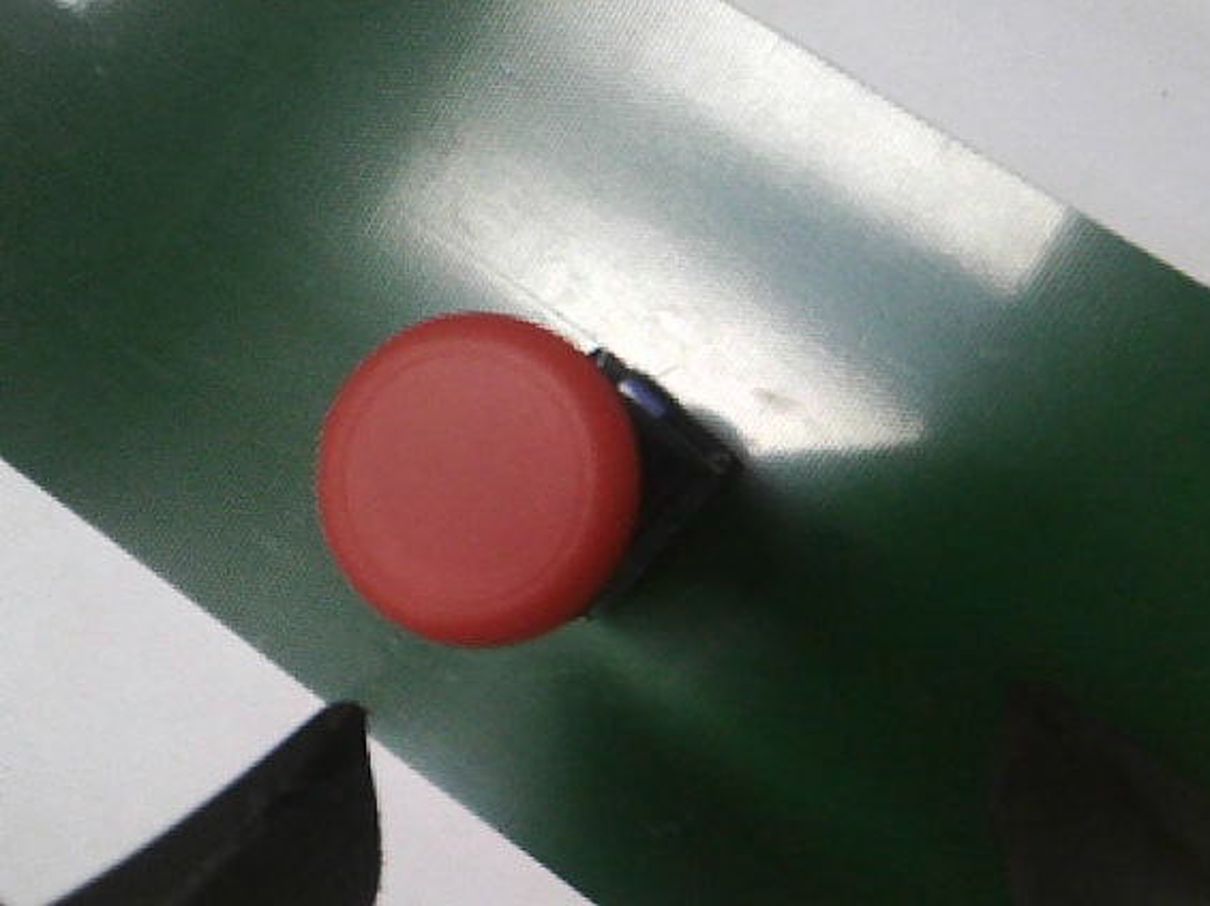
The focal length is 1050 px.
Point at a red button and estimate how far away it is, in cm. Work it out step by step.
Location: (478, 459)
Edges: (462, 315), (495, 643)
Span in the image = √((495 - 462)² + (643 - 315)²) = 330 px
Physical span ≈ 3.2 cm
Distance = focal length × physical span / span in the image = 1050 × 3.2 / 330 = 10.2 cm
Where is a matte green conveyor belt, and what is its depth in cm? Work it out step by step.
Location: (1039, 463)
Edges: (472, 806), (885, 105)
Span in the image = √((885 - 472)² + (806 - 105)²) = 814 px
Physical span ≈ 14.4 cm
Distance = focal length × physical span / span in the image = 1050 × 14.4 / 814 = 18.6 cm
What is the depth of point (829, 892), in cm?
18.3
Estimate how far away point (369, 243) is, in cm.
19.7
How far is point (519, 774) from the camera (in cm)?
19.1
